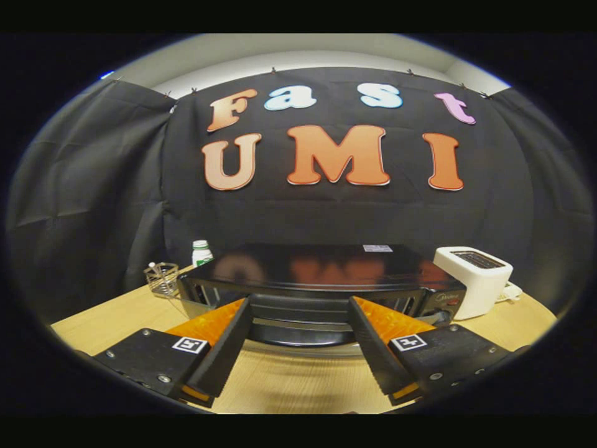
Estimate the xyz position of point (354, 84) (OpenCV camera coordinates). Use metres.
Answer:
(0.237, -0.697, 0.658)

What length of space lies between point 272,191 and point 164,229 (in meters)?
0.790

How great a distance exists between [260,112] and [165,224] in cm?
91.1

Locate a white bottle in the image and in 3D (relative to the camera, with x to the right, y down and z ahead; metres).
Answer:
(201, 253), at (-0.268, 0.091, 0.510)

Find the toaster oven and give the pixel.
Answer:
(326,274)

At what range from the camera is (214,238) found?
97.4cm

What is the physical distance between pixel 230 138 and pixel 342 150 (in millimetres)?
521

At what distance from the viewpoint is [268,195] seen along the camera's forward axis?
0.853 meters

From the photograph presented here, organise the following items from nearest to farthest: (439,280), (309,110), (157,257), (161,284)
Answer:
(439,280) < (161,284) < (309,110) < (157,257)

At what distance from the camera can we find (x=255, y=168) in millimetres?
844

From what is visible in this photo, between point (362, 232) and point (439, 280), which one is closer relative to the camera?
point (439, 280)

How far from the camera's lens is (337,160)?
29.59 inches

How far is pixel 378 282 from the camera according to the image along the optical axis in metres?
0.231

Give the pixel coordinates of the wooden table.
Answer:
[101, 320]

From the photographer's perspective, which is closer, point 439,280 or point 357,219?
point 439,280

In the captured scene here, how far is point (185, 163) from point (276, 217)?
62.7 centimetres

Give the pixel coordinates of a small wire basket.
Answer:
(163,279)

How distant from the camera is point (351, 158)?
73.7cm

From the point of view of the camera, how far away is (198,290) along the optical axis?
9.58 inches

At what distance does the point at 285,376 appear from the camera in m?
0.227

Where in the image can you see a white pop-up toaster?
[476, 280]

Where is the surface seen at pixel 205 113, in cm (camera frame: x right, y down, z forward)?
(-49.4, -68.1, 85.1)
